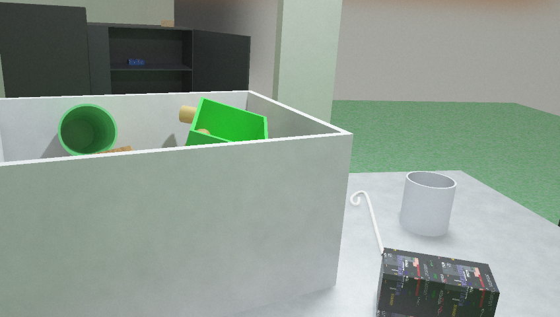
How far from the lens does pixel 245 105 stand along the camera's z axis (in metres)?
0.820

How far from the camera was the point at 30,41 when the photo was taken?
6.748 feet

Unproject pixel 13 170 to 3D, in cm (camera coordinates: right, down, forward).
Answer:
(-23.3, 1.1, 40.6)

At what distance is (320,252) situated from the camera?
61.6 centimetres

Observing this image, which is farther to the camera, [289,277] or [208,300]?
[289,277]

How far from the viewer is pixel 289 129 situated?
700mm

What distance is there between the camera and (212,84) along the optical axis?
2.519 m

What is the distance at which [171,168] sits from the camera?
47.7 cm

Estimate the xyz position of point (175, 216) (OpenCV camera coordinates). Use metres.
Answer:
(-0.112, 0.062, 0.495)

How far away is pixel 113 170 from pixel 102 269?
0.106 metres

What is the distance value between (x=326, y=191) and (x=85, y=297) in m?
0.299

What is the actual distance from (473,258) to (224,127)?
45.0 cm

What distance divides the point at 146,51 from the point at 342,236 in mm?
2246

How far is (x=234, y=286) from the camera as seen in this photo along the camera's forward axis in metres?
0.563

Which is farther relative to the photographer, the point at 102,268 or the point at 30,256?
the point at 102,268

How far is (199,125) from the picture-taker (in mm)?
674

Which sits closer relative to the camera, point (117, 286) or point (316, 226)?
point (117, 286)
